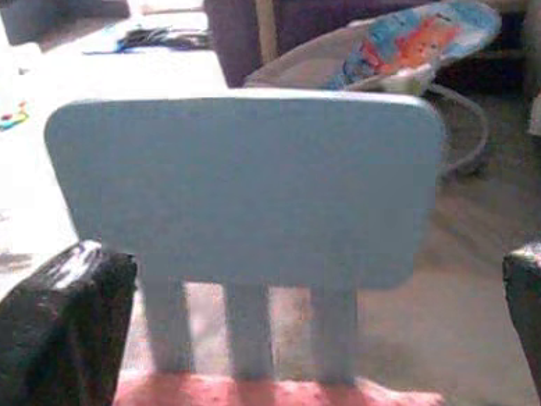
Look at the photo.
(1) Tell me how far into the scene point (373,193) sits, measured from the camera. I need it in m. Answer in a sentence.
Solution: It's 0.489 m away.
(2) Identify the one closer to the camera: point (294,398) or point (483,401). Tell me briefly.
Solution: Going with point (294,398).
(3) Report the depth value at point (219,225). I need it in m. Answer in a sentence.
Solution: I'd say 0.527 m.
